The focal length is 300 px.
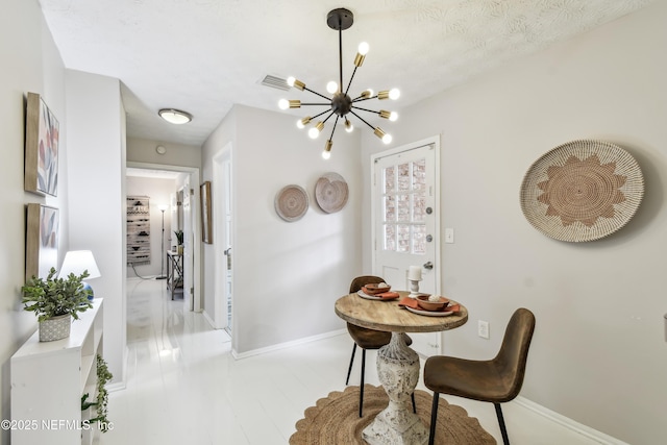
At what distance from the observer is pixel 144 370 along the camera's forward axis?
8.72 ft

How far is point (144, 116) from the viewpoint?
10.4ft

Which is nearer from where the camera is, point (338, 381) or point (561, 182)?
point (561, 182)

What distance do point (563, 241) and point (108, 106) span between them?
342cm

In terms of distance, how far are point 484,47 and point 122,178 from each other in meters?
2.94

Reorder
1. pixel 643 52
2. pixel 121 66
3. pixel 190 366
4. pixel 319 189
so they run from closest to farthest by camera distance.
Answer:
pixel 643 52, pixel 121 66, pixel 190 366, pixel 319 189

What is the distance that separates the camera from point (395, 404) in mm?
1764

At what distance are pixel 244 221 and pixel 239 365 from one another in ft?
4.41

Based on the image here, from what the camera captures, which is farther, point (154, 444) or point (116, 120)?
point (116, 120)

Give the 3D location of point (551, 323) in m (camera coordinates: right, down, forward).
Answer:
(1.47, 0.68, 2.00)

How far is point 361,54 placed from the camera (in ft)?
4.67

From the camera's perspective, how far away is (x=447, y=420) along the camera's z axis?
1.94 meters

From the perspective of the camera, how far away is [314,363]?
9.17 feet

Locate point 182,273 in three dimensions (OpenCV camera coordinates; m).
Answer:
(-2.76, 0.93, 5.45)

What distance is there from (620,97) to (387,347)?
2.00 meters

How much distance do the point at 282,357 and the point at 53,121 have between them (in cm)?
252

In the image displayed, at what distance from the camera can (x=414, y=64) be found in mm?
2227

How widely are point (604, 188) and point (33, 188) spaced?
304 cm

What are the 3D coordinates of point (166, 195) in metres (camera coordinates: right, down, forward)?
(-4.33, -0.70, 7.71)

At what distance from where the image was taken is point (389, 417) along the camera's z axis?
177 centimetres

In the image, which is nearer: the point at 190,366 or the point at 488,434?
the point at 488,434

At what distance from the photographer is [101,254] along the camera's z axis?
7.49 feet

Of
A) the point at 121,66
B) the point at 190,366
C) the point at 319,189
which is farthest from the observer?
the point at 319,189
